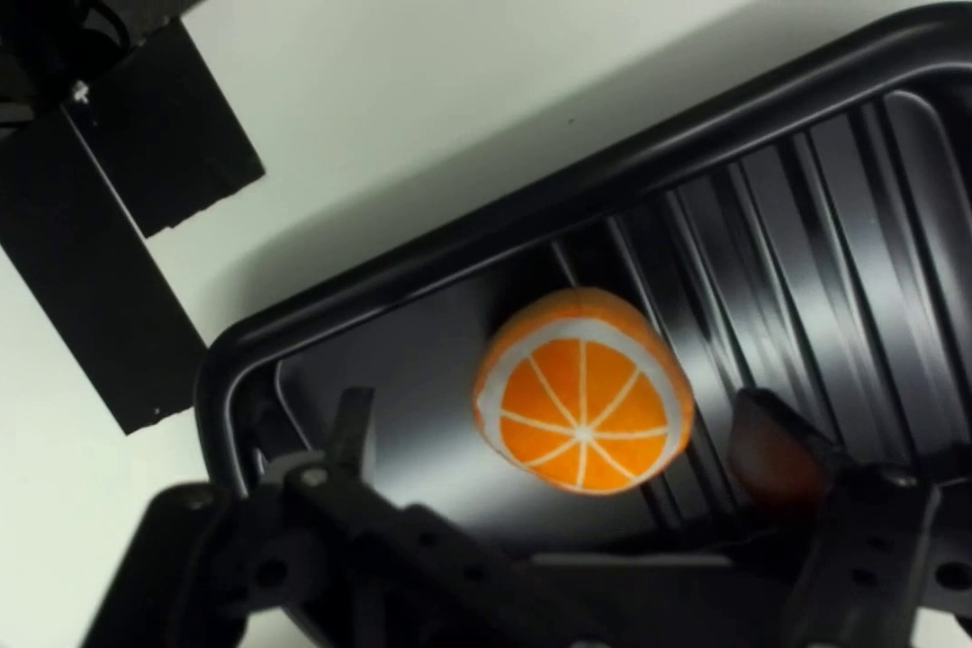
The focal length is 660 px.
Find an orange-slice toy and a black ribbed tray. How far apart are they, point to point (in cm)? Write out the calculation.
Orange-slice toy: at (587, 391), depth ≈ 16.6 cm
Black ribbed tray: at (420, 287), depth ≈ 17.9 cm
Offset in the image plane ≈ 5.0 cm
Depth offset = 17.9 - 16.6 = 1.3 cm
Total distance = sqrt(offset in the image plane^2 + depth offset^2) = sqrt(5.0^2 + 1.3^2) = 5.2 cm
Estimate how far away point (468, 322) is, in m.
0.21
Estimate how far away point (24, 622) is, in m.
0.29
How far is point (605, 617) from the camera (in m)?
0.09
